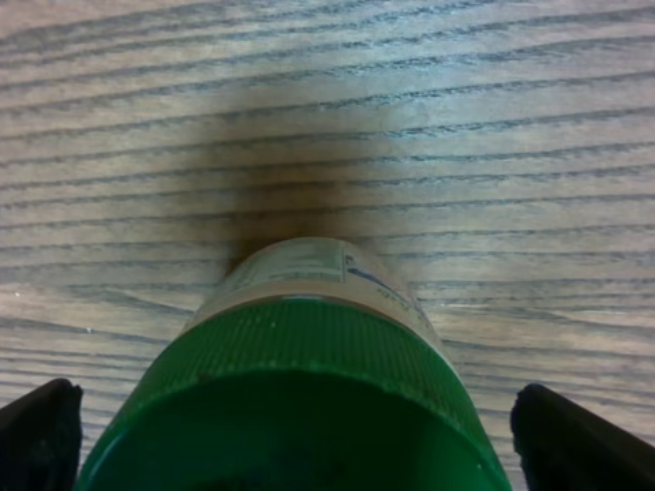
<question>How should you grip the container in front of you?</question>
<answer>Gently, around its sides</answer>
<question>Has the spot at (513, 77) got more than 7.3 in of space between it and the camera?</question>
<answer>No</answer>
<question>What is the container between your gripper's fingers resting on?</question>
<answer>The container is on a wooden surface.</answer>
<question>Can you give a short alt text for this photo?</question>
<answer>A container with a ridged green lid stands on a wood-grain surface between two dark gripper fingers.</answer>
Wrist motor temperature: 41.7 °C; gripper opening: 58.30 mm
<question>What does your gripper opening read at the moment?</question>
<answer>My gripper opening reads 58.30 mm.</answer>
